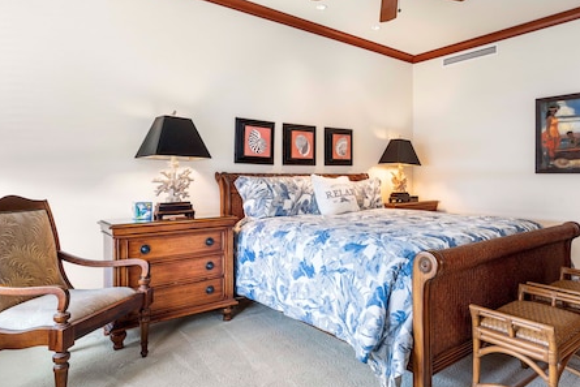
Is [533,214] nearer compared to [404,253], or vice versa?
[404,253]

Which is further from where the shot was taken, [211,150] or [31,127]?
[211,150]

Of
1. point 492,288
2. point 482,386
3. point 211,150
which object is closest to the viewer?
point 482,386

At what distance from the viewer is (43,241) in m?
2.85

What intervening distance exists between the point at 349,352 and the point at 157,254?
1.54 metres

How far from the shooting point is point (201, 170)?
157 inches

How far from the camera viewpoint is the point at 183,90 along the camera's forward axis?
152 inches

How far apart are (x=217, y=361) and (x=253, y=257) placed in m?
0.84

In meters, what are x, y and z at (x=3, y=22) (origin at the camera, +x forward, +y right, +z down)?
(3.12, -1.98, -1.19)

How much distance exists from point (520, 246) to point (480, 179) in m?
2.74

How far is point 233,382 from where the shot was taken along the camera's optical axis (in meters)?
2.50

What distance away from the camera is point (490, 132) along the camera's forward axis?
4.83 metres

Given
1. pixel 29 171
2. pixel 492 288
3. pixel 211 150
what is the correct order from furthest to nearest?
1. pixel 211 150
2. pixel 29 171
3. pixel 492 288

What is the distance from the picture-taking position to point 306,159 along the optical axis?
184 inches

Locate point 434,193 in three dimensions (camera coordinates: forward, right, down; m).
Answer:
(5.50, 1.98, 0.00)

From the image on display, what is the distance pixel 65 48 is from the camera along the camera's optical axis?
333cm

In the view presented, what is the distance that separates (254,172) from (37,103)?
6.17 feet

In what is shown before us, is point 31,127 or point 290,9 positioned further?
point 290,9

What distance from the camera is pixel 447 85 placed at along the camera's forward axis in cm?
528

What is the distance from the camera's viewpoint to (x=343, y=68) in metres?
4.96

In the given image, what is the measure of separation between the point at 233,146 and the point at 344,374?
7.96 ft

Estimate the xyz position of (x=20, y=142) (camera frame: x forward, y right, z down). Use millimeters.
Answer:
(3180, -1891, -365)

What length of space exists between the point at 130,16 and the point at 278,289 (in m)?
2.55
